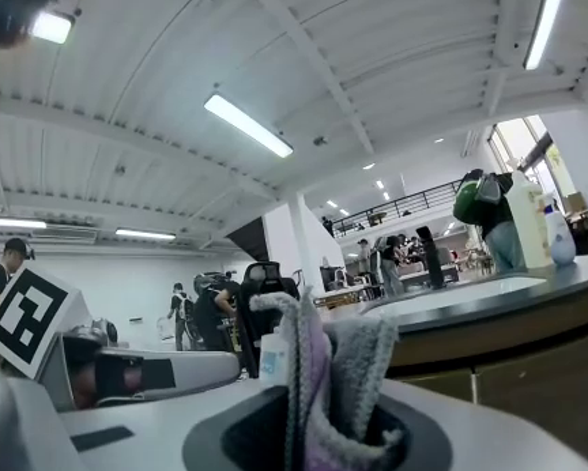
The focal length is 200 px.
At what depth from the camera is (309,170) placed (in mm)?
3529

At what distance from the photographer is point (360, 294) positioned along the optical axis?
2.74 metres

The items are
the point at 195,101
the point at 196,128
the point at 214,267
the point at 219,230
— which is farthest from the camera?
the point at 214,267

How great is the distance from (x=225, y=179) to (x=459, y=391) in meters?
3.28

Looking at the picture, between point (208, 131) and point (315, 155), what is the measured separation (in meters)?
1.58

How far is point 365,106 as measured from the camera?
7.563ft

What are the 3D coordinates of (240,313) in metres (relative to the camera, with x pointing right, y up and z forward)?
(-0.382, -0.530, 1.341)

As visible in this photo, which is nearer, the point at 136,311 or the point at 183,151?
the point at 183,151

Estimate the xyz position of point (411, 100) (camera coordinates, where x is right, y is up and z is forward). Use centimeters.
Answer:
(141.7, 178.5, 218.1)

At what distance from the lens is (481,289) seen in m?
0.38

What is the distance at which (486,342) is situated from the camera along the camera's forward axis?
18.6cm

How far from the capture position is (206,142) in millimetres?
2480

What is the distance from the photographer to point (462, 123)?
2.25 meters

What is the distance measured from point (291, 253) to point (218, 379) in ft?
13.26

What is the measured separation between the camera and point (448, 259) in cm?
246.7

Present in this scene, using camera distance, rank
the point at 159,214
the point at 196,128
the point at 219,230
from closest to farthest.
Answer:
the point at 196,128 → the point at 159,214 → the point at 219,230

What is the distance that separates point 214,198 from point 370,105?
2.88 meters

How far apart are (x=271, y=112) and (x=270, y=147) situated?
410 mm

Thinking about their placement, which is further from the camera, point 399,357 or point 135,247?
point 135,247

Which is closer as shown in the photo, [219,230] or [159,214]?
[159,214]

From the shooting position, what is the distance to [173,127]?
2114mm

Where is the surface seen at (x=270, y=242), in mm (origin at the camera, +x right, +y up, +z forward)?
(-475, -144, 4105)

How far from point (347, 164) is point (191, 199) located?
2731 millimetres
